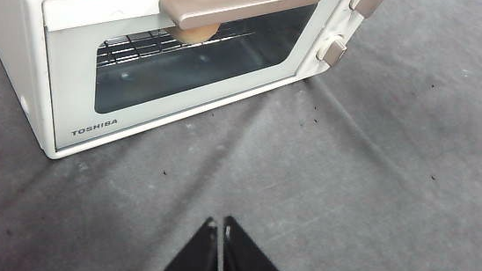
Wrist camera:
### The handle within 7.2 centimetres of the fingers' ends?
no

